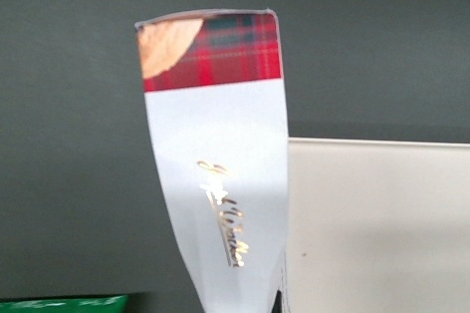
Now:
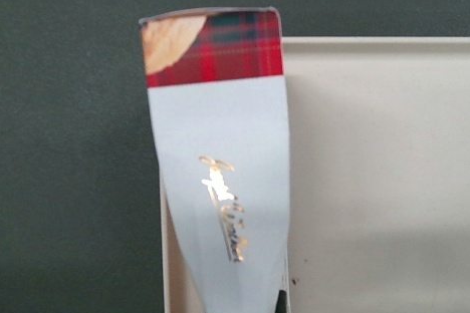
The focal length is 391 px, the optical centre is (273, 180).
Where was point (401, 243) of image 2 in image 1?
[364, 233]
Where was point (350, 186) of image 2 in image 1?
[342, 206]
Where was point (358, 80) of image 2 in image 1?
[348, 157]
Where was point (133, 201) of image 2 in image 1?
hidden
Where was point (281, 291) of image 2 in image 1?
on the gripper
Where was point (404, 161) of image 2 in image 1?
[368, 195]
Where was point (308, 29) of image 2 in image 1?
[326, 132]
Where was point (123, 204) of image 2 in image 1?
hidden
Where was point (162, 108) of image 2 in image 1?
moved
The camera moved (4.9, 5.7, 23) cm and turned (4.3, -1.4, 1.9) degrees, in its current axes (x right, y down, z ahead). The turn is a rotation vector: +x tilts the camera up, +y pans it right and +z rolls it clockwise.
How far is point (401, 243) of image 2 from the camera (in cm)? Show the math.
In image 1: (364, 233)
Lens distortion: small
With the camera's turn undone = (364, 233) rotated by (-4.3, 1.4, -1.9) degrees = (378, 260)
Disparity in x = 378 - 401 = -23 px
Pixels from centre = 378 - 273 = 105 px
Depth = (focal length * move right - pixels from centre * move ahead) / disparity = (391 * 4.9 - 105 * 23) / (-23) = (1915.9 - 2415) / (-23) = -499.1 / (-23) = 21.7 cm
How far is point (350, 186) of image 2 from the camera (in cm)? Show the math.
In image 1: (342, 206)
Lens distortion: small
With the camera's turn undone = (342, 206) rotated by (-4.3, 1.4, -1.9) degrees = (354, 233)
Disparity in y = 233 - 186 = 47 px
Pixels from centre = 233 - 180 = 53 px
Depth = (focal length * move down - pixels from centre * move ahead) / disparity = (391 * 5.7 - 53 * 23) / 47 = (2228.7 - 1219) / 47 = 1009.7 / 47 = 21.5 cm
